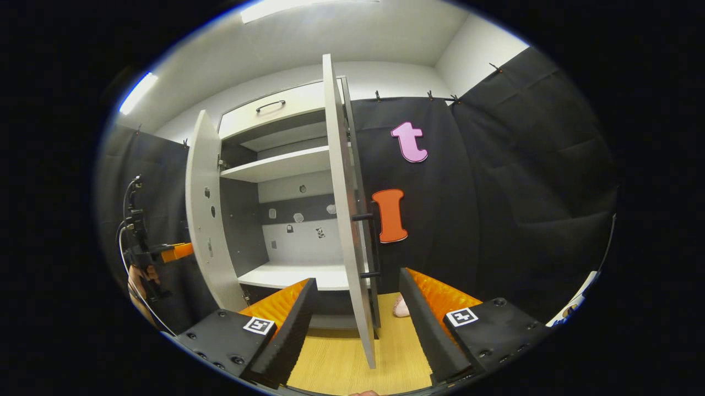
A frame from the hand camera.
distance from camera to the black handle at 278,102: 20 inches.
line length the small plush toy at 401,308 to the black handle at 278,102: 44 inches.
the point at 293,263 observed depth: 30 inches.
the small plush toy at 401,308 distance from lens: 27 inches.
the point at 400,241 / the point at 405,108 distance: 38 inches.
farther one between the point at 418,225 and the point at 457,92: The point at 457,92.
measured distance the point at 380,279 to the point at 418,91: 76 inches.
